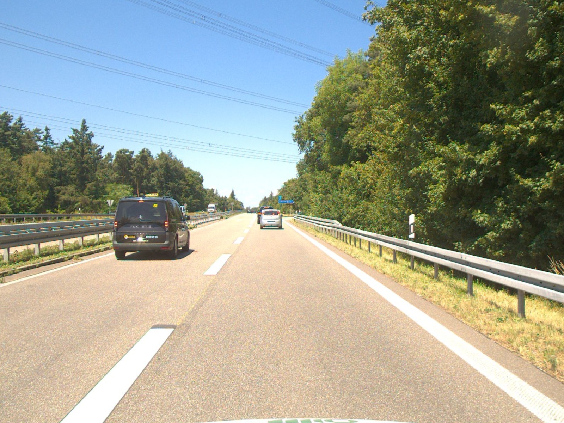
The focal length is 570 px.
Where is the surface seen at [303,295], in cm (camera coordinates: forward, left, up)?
(1052, -40, -149)

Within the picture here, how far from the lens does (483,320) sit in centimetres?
805

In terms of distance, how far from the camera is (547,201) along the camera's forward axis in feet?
36.2

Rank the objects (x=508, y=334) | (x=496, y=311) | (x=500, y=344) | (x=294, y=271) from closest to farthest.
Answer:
1. (x=500, y=344)
2. (x=508, y=334)
3. (x=496, y=311)
4. (x=294, y=271)

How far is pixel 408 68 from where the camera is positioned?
48.1 ft

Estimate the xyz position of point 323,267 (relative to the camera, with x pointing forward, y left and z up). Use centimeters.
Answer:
(1598, -117, -150)

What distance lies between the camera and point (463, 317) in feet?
27.2

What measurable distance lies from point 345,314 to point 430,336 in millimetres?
1740

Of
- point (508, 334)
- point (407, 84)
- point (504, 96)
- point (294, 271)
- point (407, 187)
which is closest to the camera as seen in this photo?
point (508, 334)

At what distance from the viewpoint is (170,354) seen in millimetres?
6165

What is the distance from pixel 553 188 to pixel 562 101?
5.13ft

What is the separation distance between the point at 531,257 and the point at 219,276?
22.3 ft

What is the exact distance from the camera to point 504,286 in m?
8.31

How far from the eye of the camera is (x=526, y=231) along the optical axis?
37.4ft

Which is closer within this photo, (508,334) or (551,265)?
(508,334)

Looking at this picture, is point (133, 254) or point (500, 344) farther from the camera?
point (133, 254)

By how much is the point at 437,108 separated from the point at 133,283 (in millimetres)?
8471

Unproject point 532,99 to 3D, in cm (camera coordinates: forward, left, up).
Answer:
(1054, -464, 197)

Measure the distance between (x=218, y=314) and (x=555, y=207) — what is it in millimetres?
6523

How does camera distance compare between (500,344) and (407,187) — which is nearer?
(500,344)

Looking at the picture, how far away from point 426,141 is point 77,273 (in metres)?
9.63

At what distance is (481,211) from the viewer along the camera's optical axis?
1241 centimetres

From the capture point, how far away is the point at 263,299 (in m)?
10.0
